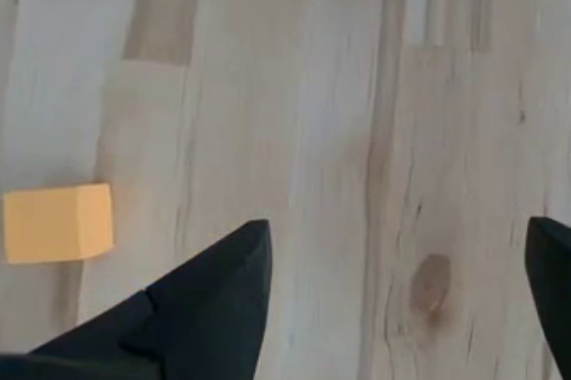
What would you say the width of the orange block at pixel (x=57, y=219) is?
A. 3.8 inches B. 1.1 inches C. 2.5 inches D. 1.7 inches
B
